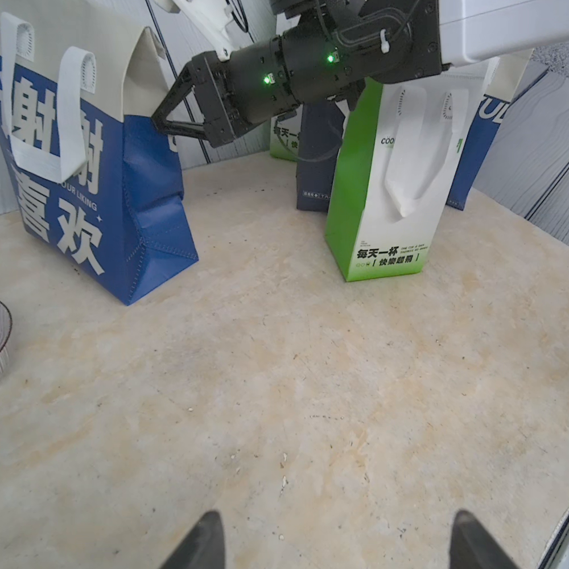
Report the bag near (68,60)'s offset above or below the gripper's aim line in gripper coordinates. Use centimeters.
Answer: 11.3 centimeters up
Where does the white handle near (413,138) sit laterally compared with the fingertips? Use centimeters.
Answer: 9.8 centimeters to the right
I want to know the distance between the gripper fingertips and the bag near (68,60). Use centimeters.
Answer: 41.4 centimeters
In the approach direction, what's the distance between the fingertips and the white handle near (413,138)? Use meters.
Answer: 0.384 meters
